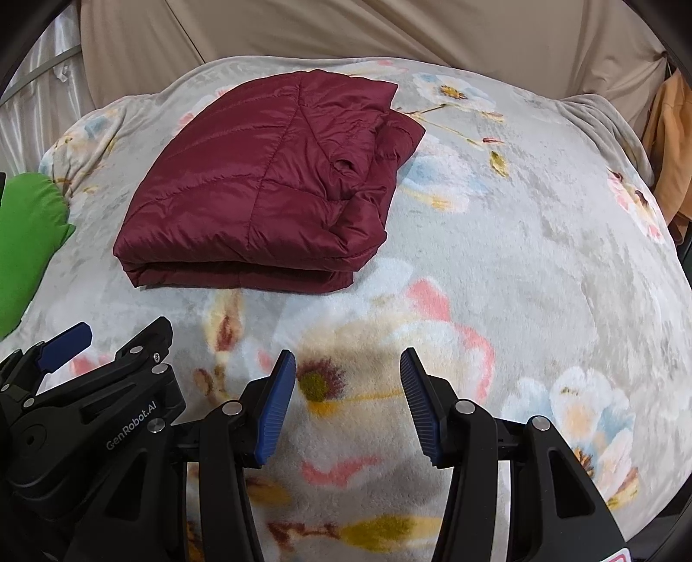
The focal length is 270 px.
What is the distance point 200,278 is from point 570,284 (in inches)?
13.73

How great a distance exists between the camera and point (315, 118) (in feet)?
0.627

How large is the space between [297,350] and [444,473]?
13.2 cm

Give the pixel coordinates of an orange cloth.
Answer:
(671, 142)

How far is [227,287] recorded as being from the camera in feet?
0.700

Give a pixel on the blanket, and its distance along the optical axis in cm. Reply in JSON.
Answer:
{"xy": [497, 260], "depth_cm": 22.0}

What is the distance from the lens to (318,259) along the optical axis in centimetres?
15.8

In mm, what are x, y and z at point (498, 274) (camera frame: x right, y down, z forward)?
(135, -15, 212)

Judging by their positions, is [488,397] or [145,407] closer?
[145,407]

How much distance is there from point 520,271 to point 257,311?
0.773 ft

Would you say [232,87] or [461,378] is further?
[232,87]

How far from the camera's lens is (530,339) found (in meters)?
0.179

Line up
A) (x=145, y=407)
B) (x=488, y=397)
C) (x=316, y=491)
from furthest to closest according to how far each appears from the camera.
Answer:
(x=488, y=397) → (x=316, y=491) → (x=145, y=407)

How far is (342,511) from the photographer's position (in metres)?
0.124

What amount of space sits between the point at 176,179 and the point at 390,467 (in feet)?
0.848

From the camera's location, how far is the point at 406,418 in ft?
0.512

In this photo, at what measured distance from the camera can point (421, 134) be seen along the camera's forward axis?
261mm

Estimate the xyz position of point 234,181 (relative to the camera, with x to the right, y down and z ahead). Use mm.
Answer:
(-78, -76, 164)

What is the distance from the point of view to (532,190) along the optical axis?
0.908ft
